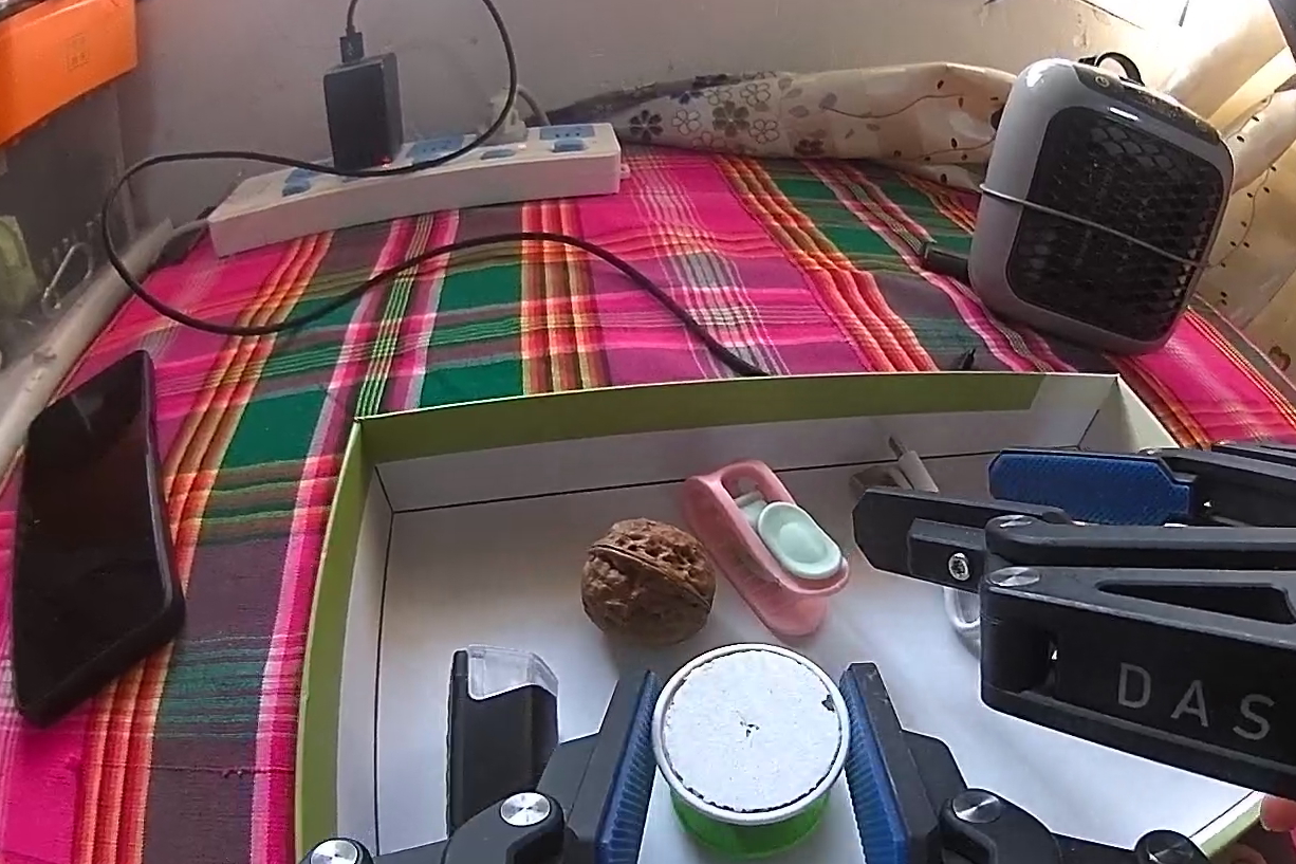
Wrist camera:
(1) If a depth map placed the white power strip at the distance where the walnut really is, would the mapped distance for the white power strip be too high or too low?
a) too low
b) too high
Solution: a) too low
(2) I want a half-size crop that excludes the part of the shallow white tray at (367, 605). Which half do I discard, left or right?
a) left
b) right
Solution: a) left
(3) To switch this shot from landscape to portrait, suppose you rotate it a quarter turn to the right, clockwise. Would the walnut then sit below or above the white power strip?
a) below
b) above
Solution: a) below
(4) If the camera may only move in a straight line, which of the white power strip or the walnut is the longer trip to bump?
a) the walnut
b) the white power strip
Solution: b) the white power strip
